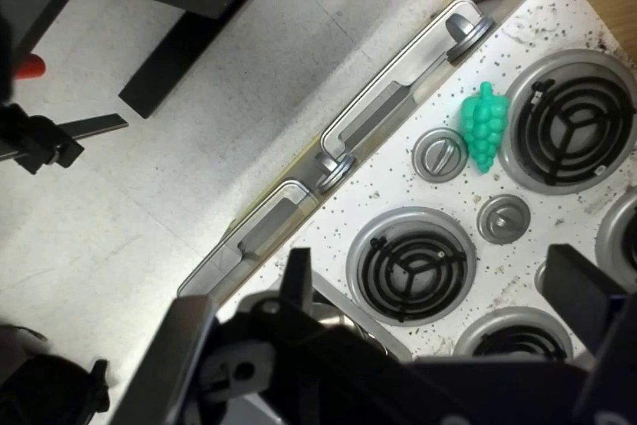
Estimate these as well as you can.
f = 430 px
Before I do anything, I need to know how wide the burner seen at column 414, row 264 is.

Around 10.5 centimetres, I'd say.

